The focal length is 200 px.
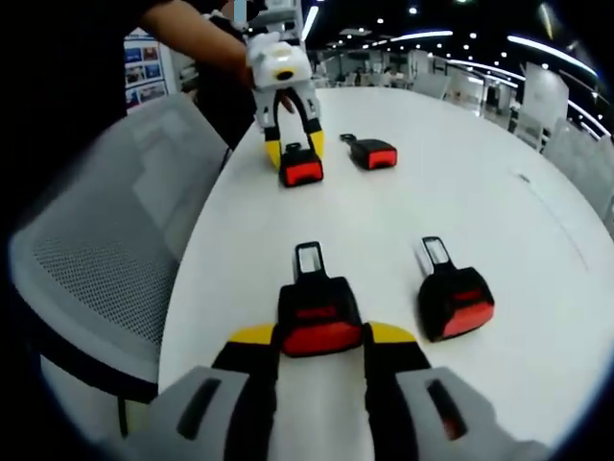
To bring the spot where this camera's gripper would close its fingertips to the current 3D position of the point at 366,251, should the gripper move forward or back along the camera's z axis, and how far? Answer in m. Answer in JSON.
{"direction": "forward", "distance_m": 0.043}

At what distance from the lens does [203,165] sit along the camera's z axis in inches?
12.26

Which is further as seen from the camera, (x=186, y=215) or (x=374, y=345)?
(x=186, y=215)

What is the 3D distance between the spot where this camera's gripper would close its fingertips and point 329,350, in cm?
2.2

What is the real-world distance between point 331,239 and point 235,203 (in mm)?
137

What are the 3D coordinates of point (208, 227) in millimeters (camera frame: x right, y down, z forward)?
(-122, -10, 214)

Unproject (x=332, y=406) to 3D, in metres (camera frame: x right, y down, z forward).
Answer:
(0.011, 0.101, 0.088)

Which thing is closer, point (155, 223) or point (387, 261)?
point (387, 261)

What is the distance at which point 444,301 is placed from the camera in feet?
0.331

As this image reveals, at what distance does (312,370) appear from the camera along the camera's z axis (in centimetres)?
10.7

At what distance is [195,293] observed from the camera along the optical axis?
152mm

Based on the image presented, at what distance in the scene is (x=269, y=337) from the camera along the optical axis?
0.090m

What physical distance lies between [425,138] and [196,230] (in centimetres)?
46.2

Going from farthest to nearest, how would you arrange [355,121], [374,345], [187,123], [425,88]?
[425,88], [355,121], [187,123], [374,345]

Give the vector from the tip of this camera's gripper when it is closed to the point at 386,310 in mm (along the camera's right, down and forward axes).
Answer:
(47, -9, 4)

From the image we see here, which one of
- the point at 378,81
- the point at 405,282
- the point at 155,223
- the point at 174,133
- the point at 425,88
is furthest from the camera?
the point at 378,81

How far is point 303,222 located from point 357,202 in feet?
0.211

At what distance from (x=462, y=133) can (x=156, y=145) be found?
730 mm

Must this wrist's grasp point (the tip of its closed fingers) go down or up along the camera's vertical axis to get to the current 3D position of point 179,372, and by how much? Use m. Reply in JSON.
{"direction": "down", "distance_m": 0.040}

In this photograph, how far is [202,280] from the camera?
6.34 inches

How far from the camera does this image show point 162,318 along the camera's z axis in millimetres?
148

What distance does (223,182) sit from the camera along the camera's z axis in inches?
11.27

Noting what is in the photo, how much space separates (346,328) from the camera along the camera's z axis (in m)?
0.103

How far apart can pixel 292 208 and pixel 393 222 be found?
0.353ft

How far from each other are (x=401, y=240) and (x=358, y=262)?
48 millimetres

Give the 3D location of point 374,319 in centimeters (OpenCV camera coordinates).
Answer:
(4.2, 5.7, 12.6)

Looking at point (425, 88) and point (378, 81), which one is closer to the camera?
point (425, 88)
